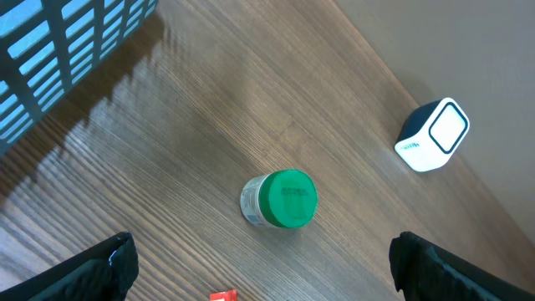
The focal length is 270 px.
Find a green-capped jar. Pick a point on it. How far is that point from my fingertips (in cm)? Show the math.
Where the fingertips would meet: at (265, 246), depth ≈ 9.5 cm
Green-capped jar: at (279, 195), depth ≈ 29.6 cm
Forward = object depth − fingertip depth = 29.6 − 9.5 = 20.1 cm
Right of the fingertips ≈ 1.3 cm
Down from the fingertips ≈ 1.5 cm
Straight-line distance = √(forward² + right² + down²) = √(20.1² + 1.3² + 1.5²) = 20.2 cm
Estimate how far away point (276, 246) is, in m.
0.37
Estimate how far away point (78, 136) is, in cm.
29.1
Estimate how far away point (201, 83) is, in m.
0.37
